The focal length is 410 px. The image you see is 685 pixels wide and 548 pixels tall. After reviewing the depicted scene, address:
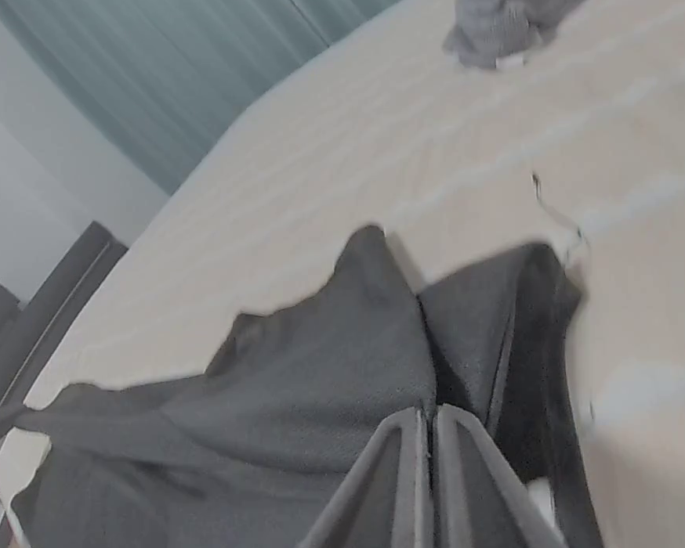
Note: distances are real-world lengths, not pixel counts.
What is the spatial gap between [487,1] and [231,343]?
0.323m

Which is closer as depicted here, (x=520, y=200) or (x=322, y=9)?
(x=520, y=200)

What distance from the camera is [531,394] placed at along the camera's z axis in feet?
0.370

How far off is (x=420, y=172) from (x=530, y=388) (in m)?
0.191

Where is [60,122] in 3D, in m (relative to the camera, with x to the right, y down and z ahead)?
(-1.753, -0.835, 2.155)

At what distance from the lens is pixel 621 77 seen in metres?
0.182

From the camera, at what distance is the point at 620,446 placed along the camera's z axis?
98mm

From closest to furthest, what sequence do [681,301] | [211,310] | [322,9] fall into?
[681,301], [211,310], [322,9]

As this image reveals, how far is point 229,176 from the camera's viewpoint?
0.740 meters

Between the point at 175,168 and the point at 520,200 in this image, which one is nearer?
the point at 520,200

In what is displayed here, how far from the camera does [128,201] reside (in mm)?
2461

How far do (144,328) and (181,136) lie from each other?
6.724ft

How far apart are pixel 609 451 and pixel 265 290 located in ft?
0.855

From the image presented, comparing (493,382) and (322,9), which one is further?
(322,9)

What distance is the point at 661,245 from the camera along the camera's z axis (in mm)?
119

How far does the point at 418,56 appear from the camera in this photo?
469 millimetres

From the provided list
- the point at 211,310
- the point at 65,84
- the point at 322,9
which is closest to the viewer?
the point at 211,310

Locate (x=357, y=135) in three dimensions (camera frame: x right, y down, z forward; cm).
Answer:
(1.4, -14.3, 40.9)

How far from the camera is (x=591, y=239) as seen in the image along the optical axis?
14.5 cm

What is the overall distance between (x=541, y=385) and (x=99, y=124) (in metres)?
2.897

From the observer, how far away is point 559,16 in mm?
279

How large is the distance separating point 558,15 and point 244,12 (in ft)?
5.398

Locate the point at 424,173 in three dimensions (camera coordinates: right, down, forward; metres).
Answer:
(0.055, -0.068, 0.268)
